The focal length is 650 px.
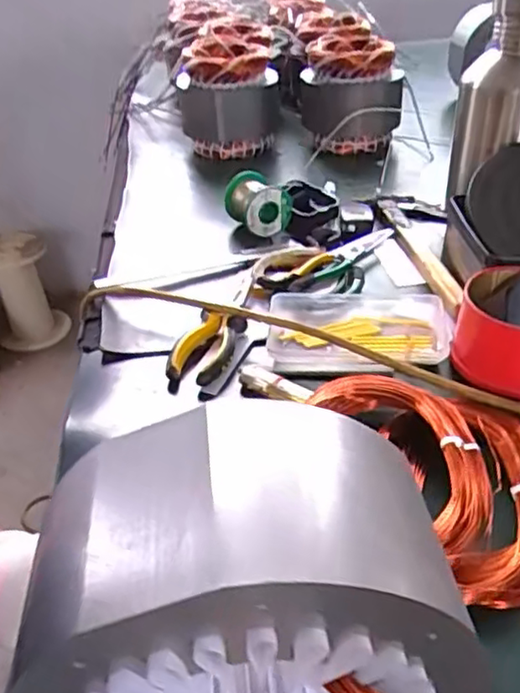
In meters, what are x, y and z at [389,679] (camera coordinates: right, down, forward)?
(0.038, 0.098, 0.186)

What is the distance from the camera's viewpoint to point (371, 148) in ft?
3.389

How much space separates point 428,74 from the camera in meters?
1.461

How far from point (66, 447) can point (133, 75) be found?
3.100ft

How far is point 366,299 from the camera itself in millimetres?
616

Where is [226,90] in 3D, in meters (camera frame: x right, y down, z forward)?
(-0.048, -0.367, 0.965)

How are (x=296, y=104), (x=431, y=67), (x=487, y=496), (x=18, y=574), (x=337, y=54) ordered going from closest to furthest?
(x=18, y=574), (x=487, y=496), (x=337, y=54), (x=296, y=104), (x=431, y=67)

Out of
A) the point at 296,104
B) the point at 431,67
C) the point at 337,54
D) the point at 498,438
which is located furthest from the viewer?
the point at 431,67

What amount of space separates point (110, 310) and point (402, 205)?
1.275 feet

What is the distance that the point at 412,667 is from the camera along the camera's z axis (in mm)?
186

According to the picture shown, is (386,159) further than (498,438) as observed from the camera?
Yes

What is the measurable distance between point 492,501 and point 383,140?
739mm

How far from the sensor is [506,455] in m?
0.444

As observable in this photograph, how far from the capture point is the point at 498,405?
499 mm

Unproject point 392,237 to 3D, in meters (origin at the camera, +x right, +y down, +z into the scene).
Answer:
(0.153, -0.124, 0.752)

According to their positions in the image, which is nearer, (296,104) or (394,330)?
(394,330)

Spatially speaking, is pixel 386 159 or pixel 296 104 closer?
pixel 386 159

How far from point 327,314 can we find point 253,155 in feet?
1.656

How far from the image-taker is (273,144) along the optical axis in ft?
3.391

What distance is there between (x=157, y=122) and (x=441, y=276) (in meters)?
0.754

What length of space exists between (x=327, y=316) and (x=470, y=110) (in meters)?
0.332

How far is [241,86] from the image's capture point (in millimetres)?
958

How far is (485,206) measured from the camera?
76.4 centimetres
